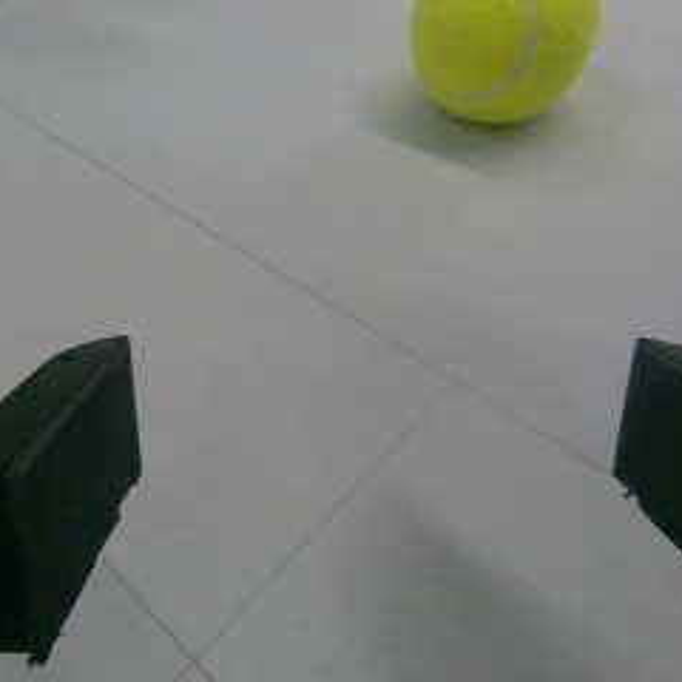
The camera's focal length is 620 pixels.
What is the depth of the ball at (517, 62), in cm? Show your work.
Physical size ~ 5.8 cm
Opposite edges: (416, 62), (583, 62)
Apparent size = 583 - 416 = 167 px
Depth = focal length * physical size / apparent size = 620 * 5.8 / 167 = 21.5 cm
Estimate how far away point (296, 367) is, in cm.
17.4
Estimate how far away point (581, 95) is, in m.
0.260
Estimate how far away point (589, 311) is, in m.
0.182
